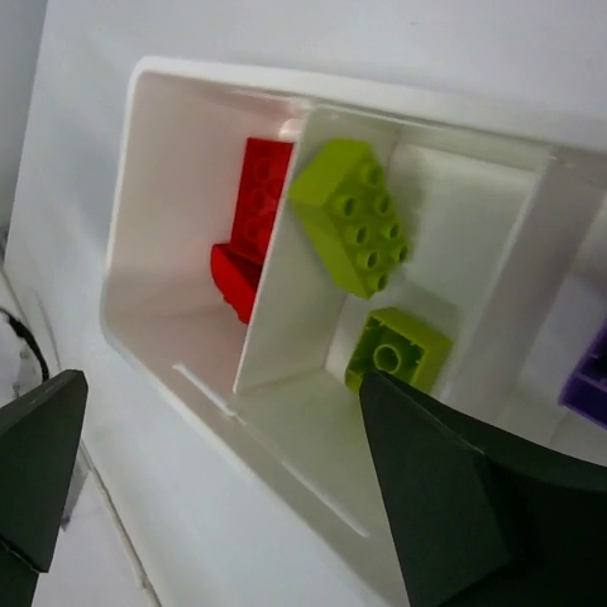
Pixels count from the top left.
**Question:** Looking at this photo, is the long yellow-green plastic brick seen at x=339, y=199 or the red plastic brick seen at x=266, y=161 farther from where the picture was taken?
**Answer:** the red plastic brick

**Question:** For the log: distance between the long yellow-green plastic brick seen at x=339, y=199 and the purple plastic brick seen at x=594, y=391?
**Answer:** 10.3 cm

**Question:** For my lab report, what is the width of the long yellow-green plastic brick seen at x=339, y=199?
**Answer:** 3.6 cm

